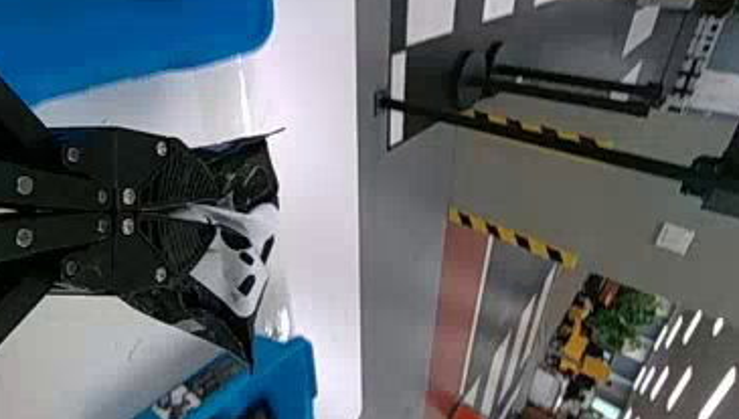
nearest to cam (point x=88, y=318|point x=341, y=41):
point x=88, y=318
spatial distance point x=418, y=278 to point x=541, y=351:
7.03 m
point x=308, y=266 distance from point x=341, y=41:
0.28 m
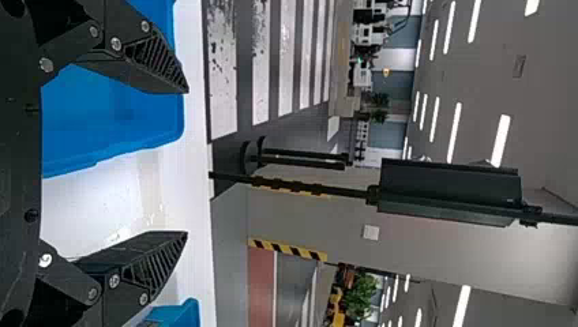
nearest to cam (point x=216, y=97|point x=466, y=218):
point x=466, y=218
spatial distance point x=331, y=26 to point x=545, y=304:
5.51 m
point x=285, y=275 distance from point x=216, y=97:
3.33 m
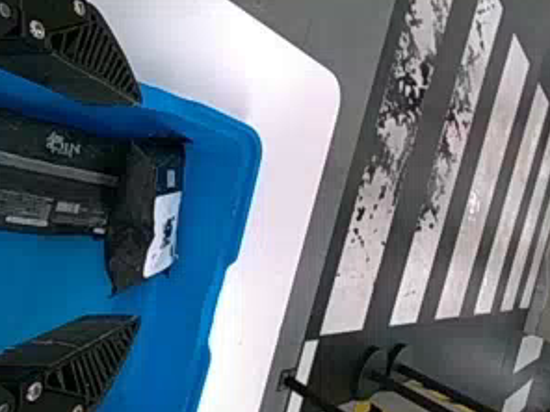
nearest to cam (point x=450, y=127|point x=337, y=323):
point x=337, y=323
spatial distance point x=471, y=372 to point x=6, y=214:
4.67 m
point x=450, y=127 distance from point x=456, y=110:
0.12 m
